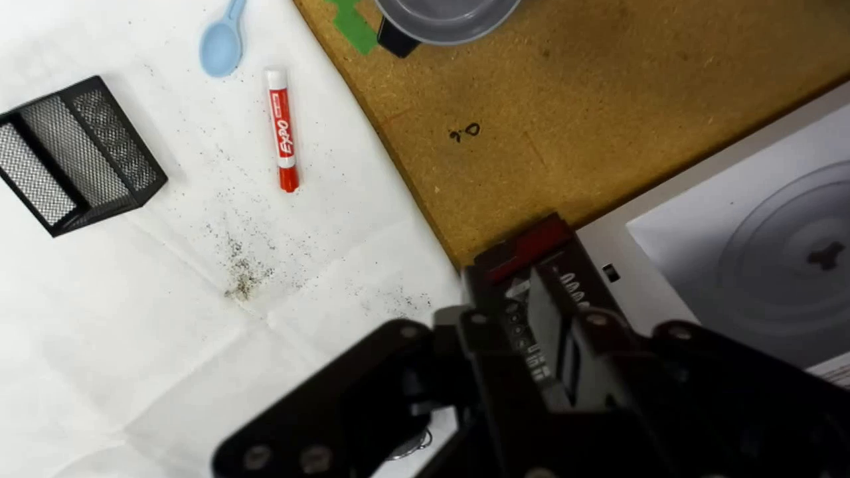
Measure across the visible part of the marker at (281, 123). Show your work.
True span ≈ 11.8 cm
Edges: (275, 68), (289, 192)
Span in the image = √((289 - 275)² + (192 - 68)²) = 125 px
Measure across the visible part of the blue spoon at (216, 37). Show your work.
True span ≈ 3.2 cm
Edges: (202, 36), (240, 39)
Span in the image = √((240 - 202)² + (39 - 36)²) = 38 px
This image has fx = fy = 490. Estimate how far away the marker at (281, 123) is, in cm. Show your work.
Depth = focal length · true span / span in the image = 490 · 11.8 / 125 = 46.3 cm
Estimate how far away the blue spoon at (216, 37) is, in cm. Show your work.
Depth = focal length · true span / span in the image = 490 · 3.2 / 38 = 41.3 cm
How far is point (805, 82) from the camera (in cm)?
45.5
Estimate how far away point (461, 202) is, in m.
0.512
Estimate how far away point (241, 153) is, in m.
0.478
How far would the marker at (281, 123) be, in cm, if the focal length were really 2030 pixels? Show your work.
Depth = focal length · true span / span in the image = 2030 · 11.8 / 125 = 191.6 cm
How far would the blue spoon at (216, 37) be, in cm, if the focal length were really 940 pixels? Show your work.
Depth = focal length · true span / span in the image = 940 · 3.2 / 38 = 79.2 cm
